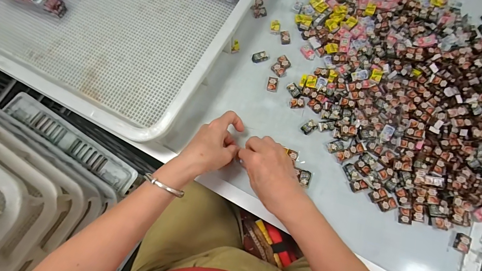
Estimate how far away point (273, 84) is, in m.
0.454
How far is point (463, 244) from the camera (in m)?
0.366
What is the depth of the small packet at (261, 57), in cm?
47.7
